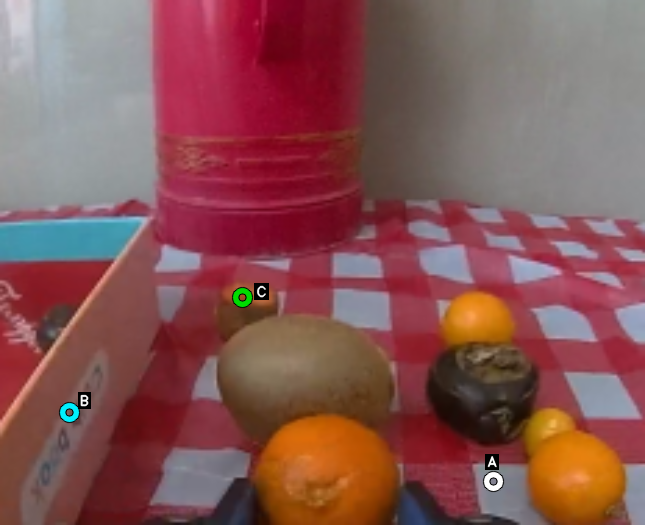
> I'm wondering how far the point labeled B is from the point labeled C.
11.1 cm
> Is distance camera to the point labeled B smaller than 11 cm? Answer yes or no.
no
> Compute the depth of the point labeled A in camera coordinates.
17.9 cm
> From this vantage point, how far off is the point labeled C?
25.3 cm
